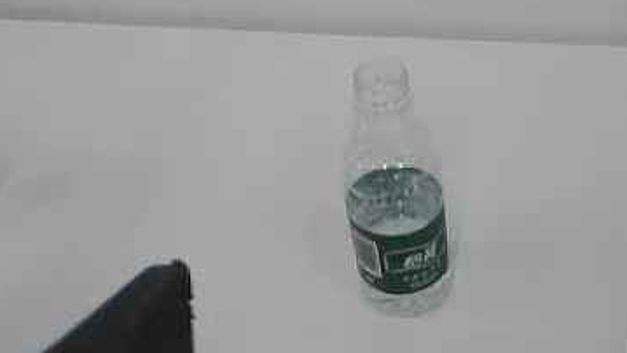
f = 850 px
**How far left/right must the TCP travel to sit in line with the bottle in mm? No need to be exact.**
left by 4 mm

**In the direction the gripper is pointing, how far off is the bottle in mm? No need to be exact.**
322 mm

